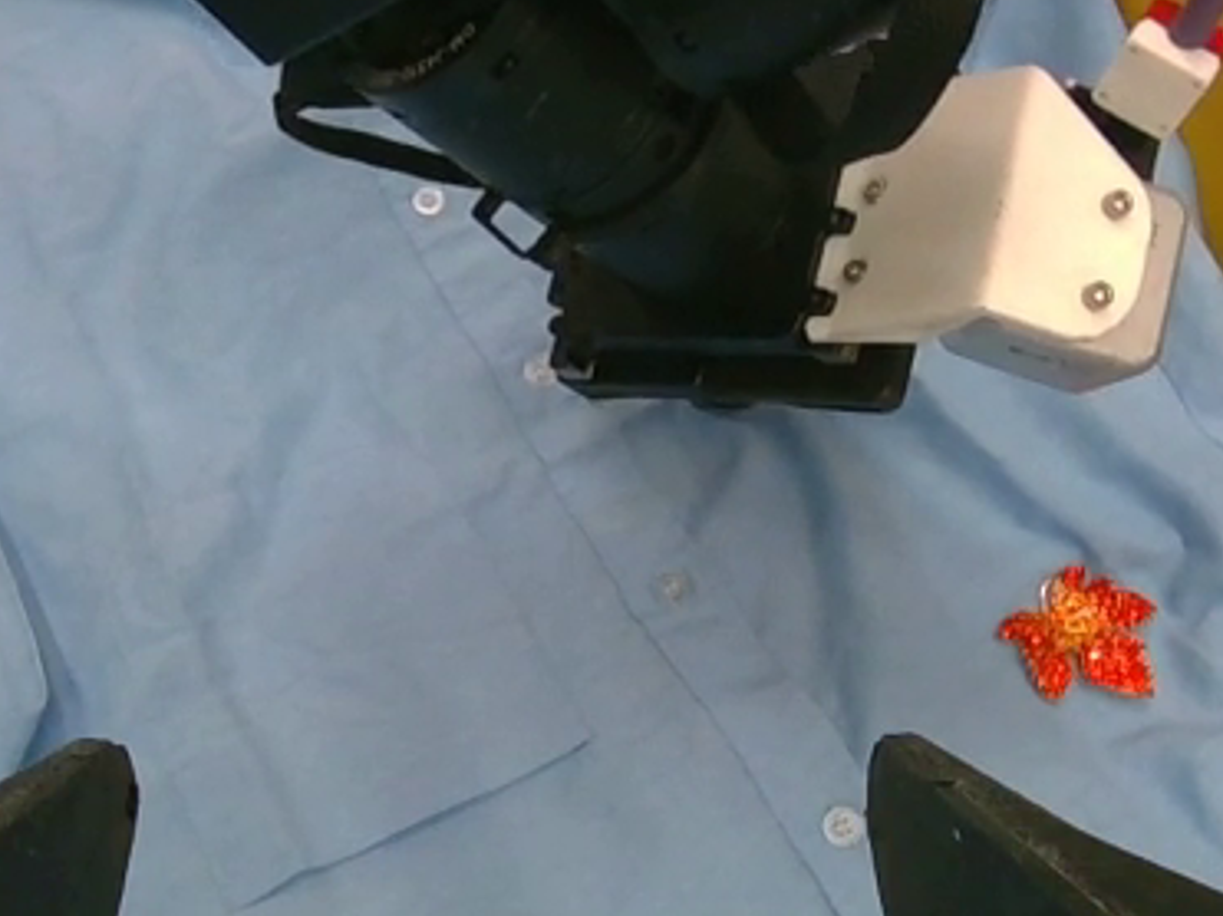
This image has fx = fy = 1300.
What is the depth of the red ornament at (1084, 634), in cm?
39.4
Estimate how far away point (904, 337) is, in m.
0.29
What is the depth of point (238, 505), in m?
0.41
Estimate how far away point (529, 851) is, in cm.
36.9
